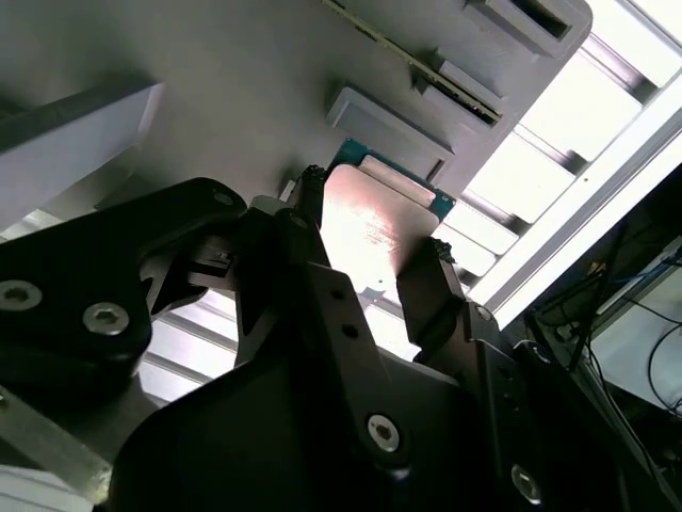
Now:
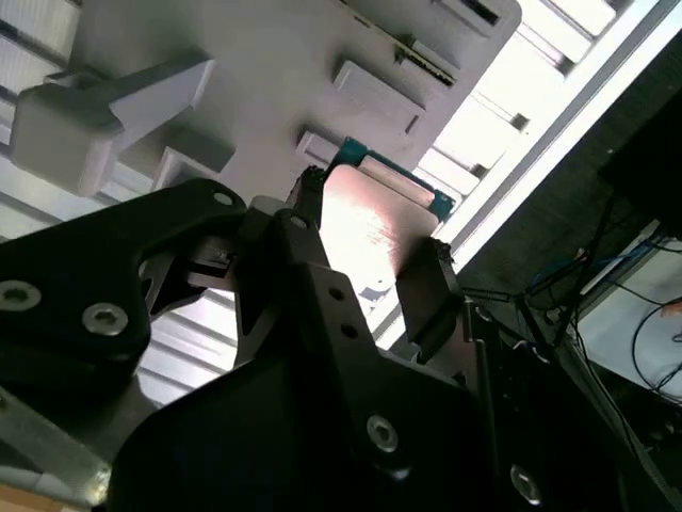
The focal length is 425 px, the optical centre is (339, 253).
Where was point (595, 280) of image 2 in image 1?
[612, 299]
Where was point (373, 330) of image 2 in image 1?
hidden
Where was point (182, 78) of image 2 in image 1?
[104, 117]
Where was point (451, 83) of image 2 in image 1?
[493, 120]
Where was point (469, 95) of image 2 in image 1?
[512, 131]
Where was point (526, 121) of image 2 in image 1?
[585, 163]
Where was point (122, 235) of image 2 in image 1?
on the gripper
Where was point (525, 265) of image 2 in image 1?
hidden
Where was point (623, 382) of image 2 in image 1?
[637, 400]
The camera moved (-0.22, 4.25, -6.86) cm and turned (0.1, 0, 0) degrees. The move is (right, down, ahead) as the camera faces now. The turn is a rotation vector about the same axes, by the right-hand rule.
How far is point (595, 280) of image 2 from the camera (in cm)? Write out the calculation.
In image 1: (612, 299)
Lens distortion: small
Corrected for the turn = (612, 299) rotated by (-0.1, 0, 0) degrees = (612, 300)
Shift in y = 300 − 280 = 20 px
Pixels from centre = 300 − 253 = 47 px
Depth = (focal length × move down − pixels from centre × move ahead) ÷ shift = (425 × 4.25 − 47 × (-6.86)) ÷ 20 = (1806.25 − (-322.42)) ÷ 20 = 2128.67 ÷ 20 = 106.4 cm
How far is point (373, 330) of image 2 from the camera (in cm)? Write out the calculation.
In image 1: hidden, so can't triangulate
Depth by eye ≈ 36.6 cm
